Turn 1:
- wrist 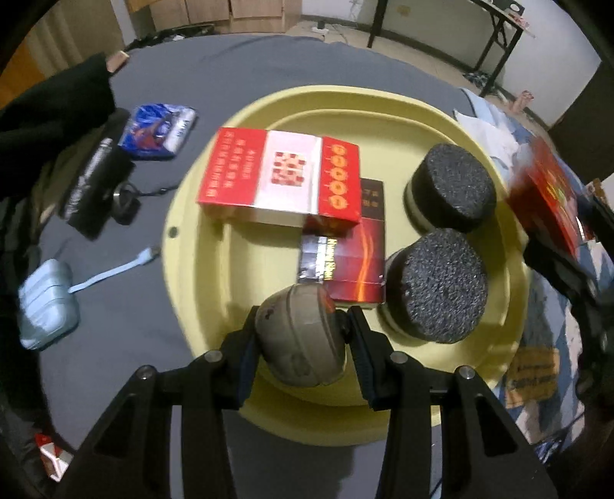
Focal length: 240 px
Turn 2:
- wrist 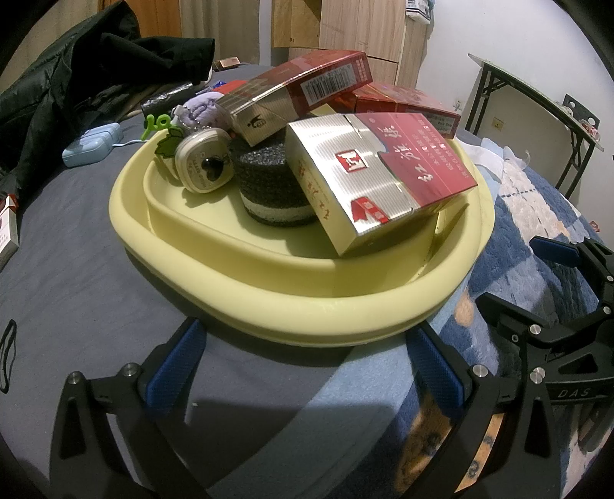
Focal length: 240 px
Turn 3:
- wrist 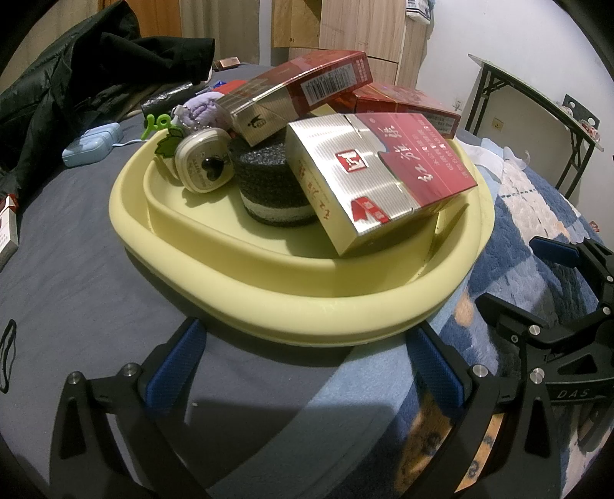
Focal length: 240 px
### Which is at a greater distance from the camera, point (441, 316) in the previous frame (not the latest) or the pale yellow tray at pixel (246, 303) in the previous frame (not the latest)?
Point (441, 316) in the previous frame (not the latest).

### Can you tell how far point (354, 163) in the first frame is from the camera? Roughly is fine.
120 millimetres.

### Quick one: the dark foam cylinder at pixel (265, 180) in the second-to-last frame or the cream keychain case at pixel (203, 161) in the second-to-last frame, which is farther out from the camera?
The cream keychain case.

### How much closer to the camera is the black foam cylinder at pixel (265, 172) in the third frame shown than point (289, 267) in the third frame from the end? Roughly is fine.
40 millimetres.

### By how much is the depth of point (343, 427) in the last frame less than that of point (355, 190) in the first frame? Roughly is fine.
39 millimetres.

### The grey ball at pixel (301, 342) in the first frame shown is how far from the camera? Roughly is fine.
91 millimetres.

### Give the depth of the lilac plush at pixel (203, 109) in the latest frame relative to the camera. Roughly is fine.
132 millimetres.

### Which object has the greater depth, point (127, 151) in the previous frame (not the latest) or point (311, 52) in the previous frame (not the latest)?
Point (127, 151) in the previous frame (not the latest).

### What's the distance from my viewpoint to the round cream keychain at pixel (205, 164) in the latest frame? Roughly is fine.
136 millimetres.

